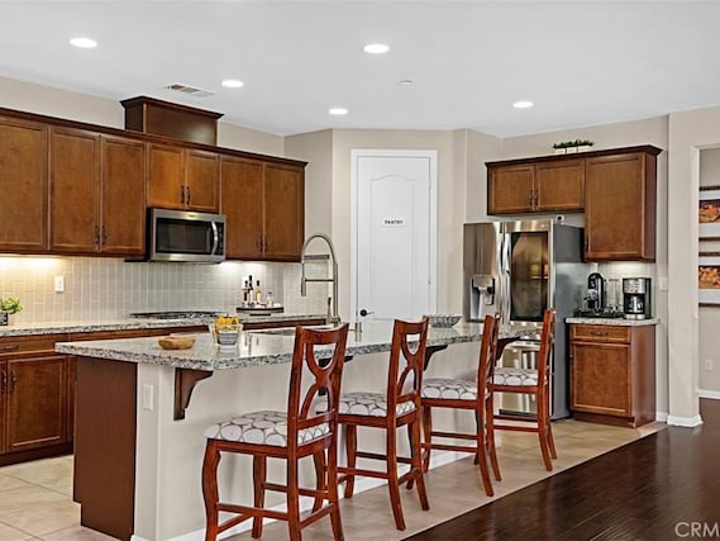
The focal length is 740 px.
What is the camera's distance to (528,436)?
19.1 feet

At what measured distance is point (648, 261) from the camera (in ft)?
21.7

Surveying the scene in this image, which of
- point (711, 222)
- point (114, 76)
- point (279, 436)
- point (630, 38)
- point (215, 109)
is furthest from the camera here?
point (711, 222)

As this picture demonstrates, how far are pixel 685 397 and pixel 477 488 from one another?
291 cm

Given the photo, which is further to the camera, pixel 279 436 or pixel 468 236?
pixel 468 236

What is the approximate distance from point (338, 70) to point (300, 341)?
269cm

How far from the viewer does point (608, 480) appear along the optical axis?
4589 mm

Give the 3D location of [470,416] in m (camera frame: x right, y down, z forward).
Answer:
(0.76, 1.01, 5.12)

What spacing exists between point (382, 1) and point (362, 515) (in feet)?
8.71

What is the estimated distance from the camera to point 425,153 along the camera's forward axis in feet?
23.3

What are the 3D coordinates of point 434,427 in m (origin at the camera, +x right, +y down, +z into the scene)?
(0.49, 1.03, 4.87)

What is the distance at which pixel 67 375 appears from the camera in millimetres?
4990

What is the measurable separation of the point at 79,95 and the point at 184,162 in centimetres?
96

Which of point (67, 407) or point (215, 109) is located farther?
point (215, 109)

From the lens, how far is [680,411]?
6377 millimetres

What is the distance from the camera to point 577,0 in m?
3.83

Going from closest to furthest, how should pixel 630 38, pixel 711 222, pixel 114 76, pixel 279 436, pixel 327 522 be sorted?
pixel 279 436 → pixel 327 522 → pixel 630 38 → pixel 114 76 → pixel 711 222

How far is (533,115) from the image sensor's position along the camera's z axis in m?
6.55

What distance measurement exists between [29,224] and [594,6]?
3.87 meters

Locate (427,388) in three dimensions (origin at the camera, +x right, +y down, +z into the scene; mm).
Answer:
(382, 670, 4216)

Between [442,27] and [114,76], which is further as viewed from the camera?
[114,76]

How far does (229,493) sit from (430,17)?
2710mm

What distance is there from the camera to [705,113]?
6275mm
